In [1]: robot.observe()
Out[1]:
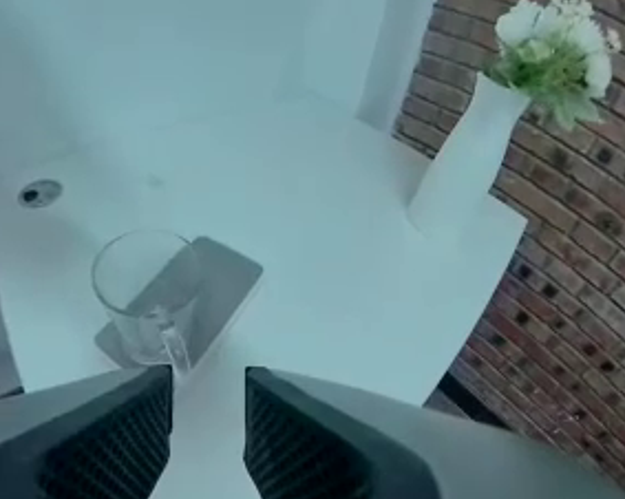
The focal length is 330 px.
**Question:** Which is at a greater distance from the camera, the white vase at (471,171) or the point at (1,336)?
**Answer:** the point at (1,336)

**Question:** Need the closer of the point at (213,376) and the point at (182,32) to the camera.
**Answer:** the point at (213,376)

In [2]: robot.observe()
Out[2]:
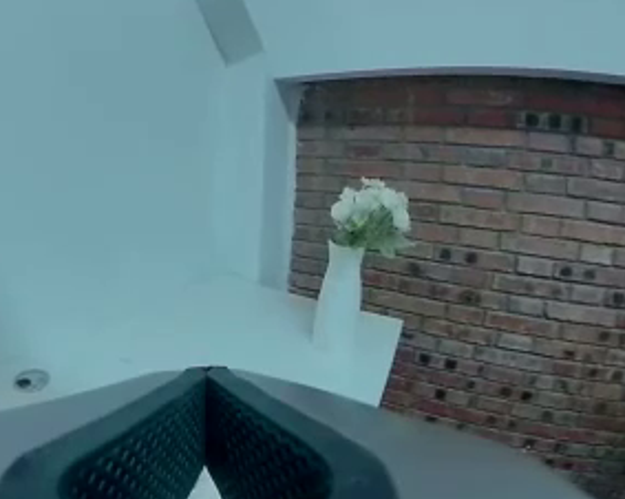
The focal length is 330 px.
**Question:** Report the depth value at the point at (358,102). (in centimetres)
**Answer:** 98.4 centimeters

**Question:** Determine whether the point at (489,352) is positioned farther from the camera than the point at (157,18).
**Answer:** yes

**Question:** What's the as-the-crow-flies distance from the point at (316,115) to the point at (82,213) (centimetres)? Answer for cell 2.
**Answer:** 76.7 centimeters

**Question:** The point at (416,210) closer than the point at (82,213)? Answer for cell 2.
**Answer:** no

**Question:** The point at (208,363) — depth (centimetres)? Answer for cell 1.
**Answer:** 27.3 centimeters

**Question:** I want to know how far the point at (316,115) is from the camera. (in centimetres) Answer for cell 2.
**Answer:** 103.5 centimeters

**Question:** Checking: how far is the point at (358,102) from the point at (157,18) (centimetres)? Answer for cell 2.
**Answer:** 63.1 centimeters

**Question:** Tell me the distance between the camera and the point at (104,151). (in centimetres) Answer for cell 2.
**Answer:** 57.8 centimeters

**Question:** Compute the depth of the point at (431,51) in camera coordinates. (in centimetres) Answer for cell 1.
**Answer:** 74.6 centimeters

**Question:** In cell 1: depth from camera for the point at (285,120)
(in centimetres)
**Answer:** 65.9 centimeters

